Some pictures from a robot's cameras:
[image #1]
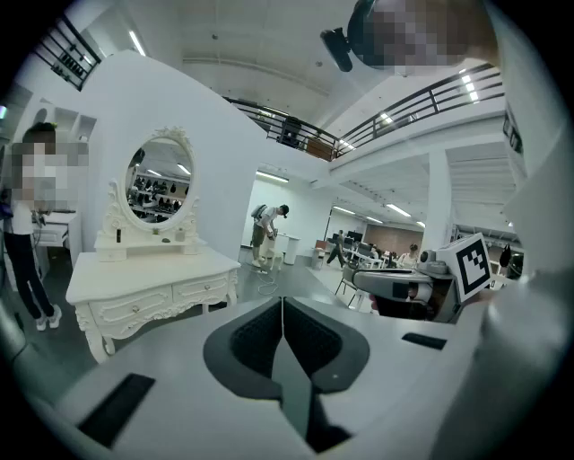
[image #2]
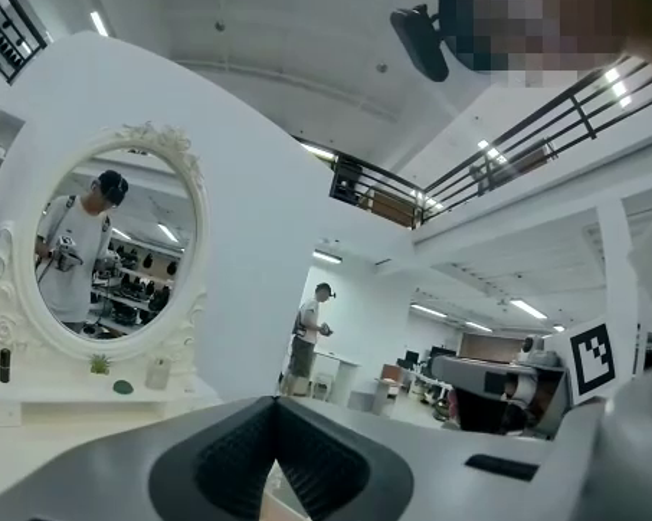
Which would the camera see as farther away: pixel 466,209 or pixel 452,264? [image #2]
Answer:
pixel 452,264
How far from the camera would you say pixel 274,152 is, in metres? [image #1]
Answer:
approx. 2.77 meters
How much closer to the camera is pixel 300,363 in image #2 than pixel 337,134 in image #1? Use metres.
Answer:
1.53 meters
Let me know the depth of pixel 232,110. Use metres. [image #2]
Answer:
approx. 1.14 meters
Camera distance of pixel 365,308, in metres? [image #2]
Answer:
approx. 3.99 meters
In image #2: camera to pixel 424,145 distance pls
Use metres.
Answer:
approx. 4.22 meters
